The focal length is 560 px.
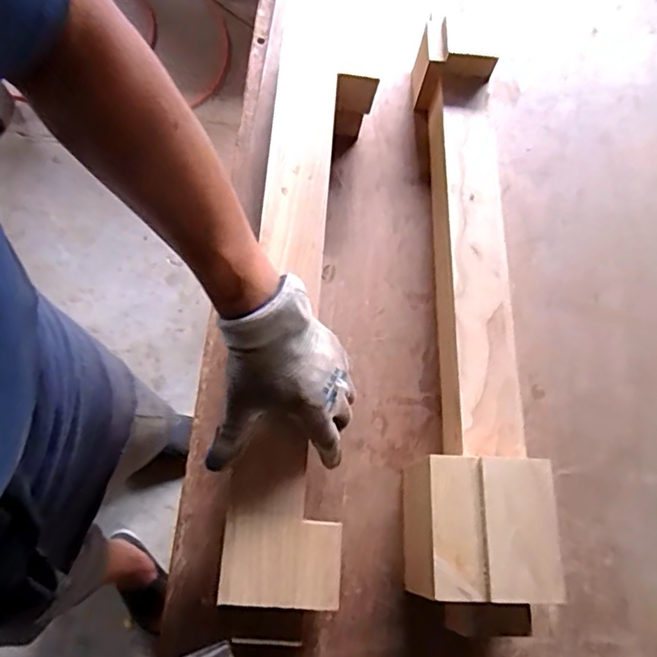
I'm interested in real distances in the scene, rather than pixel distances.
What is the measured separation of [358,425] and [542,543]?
0.692 ft

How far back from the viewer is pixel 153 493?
127.0cm

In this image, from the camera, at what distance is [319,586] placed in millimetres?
480

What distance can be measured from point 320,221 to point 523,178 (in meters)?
0.331

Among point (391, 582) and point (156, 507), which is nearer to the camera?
point (391, 582)

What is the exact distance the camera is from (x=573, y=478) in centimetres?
60.6

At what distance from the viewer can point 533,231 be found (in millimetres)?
720

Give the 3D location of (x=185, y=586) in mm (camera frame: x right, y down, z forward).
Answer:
(-138, 249, 542)

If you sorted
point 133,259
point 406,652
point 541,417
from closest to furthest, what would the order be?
point 406,652 → point 541,417 → point 133,259

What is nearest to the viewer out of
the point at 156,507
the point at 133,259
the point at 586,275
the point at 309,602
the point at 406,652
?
the point at 309,602

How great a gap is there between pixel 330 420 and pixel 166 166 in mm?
247

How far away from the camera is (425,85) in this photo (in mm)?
733

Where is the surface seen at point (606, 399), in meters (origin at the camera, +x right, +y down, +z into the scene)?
(0.315, 0.081, 0.634)

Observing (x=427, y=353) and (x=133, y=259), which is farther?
(x=133, y=259)

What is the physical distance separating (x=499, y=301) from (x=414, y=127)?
12.01 inches

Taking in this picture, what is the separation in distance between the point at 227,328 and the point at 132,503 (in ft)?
3.166

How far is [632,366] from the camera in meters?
0.646

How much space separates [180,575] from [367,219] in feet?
1.477

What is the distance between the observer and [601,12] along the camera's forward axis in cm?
84.5

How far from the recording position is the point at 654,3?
85.5cm

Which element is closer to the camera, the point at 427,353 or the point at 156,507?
the point at 427,353

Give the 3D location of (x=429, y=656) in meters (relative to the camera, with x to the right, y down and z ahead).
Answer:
(0.096, 0.314, 0.536)

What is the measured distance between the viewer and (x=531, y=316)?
2.213ft
